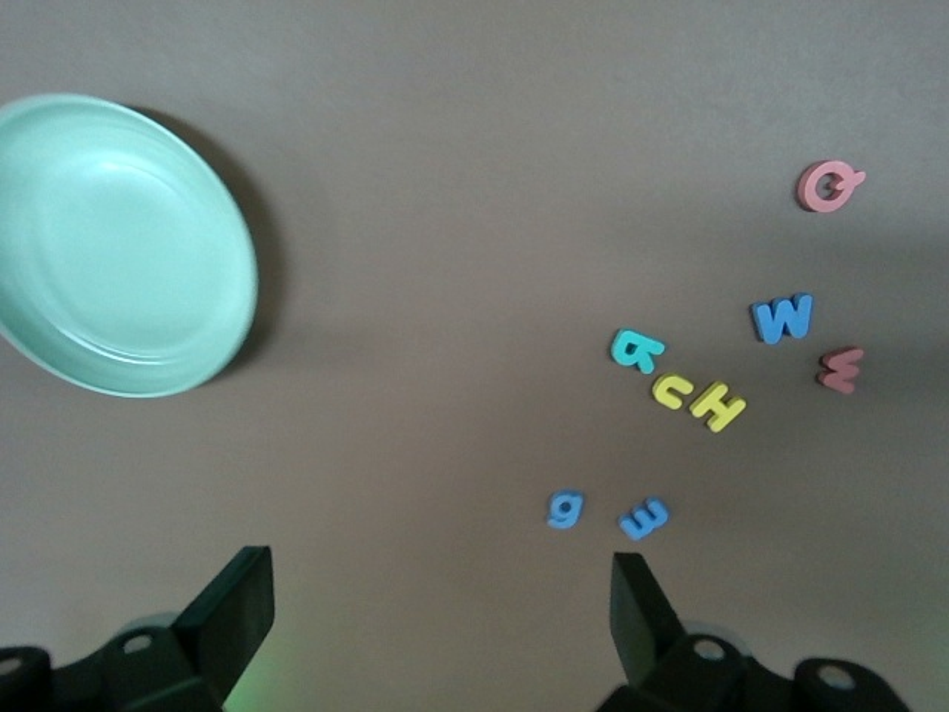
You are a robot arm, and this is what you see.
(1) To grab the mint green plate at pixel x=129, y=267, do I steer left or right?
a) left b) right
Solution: a
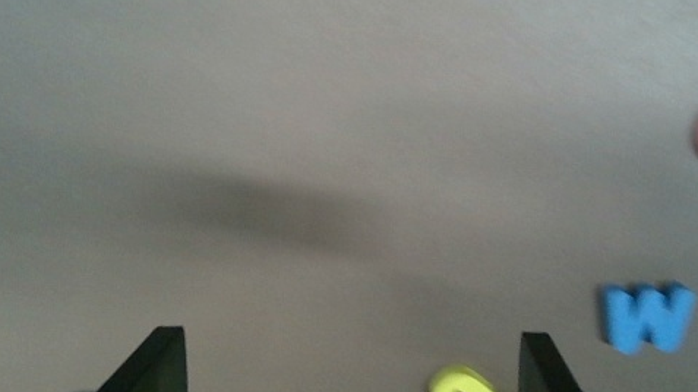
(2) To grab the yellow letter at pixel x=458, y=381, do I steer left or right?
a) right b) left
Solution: a
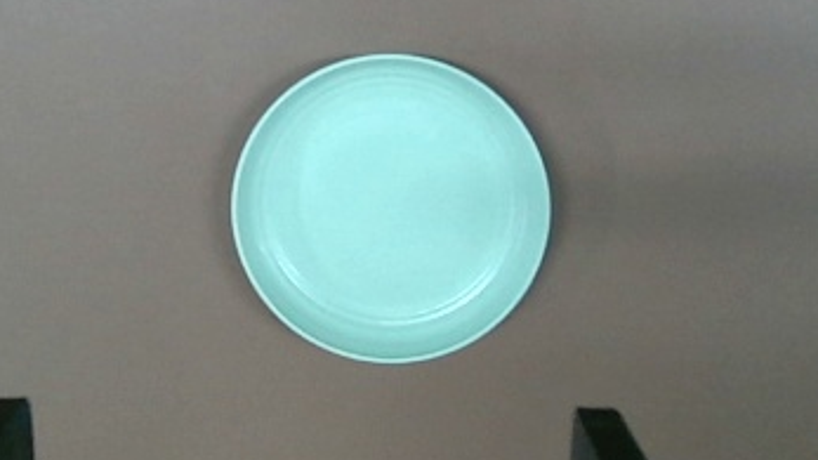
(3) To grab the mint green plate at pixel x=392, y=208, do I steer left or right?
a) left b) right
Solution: b
